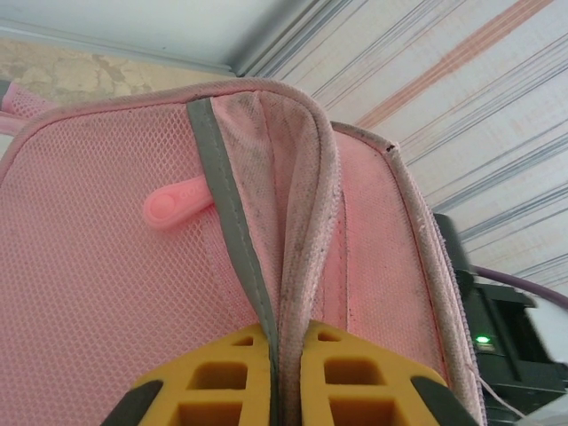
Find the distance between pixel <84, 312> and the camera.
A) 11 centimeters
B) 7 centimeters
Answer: A
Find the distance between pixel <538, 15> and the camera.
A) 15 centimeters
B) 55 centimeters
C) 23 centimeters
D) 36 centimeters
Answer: B
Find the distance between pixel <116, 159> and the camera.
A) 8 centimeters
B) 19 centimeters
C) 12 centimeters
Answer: C
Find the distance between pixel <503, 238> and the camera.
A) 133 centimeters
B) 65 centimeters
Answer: B
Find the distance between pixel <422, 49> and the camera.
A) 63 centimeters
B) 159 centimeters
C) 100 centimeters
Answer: A
